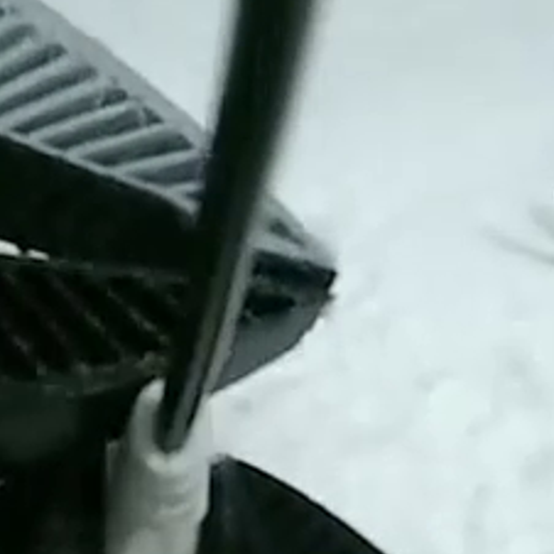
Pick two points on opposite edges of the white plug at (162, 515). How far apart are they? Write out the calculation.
Real size ~ 1.1 cm
Edges: (106, 510), (203, 519)
Size in pixels = sqrt((203 - 106)**2 + (519 - 510)**2) = 97 px
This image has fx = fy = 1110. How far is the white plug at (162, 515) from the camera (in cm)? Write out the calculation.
Distance = focal length * real size / size in pixels = 1110 * 1.1 / 97 = 12.6 cm
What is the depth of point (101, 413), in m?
0.11
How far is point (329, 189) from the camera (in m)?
0.44
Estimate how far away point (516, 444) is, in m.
0.35
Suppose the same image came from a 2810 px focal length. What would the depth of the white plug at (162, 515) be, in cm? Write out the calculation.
Distance = focal length * real size / size in pixels = 2810 * 1.1 / 97 = 31.9 cm
